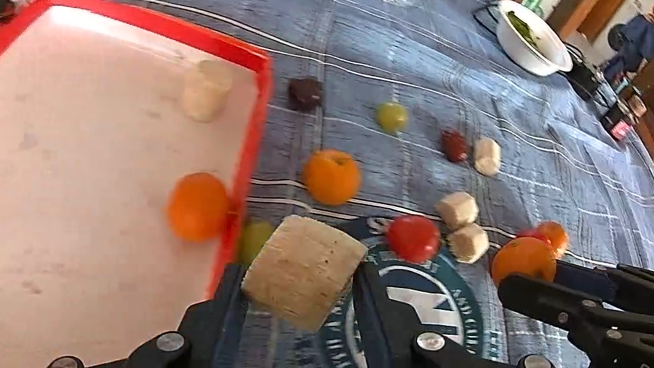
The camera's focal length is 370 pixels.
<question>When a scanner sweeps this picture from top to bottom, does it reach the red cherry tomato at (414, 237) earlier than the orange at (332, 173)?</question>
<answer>No</answer>
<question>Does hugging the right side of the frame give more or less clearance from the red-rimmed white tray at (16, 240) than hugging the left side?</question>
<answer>More</answer>
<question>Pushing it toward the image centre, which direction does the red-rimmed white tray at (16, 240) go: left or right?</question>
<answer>Right</answer>
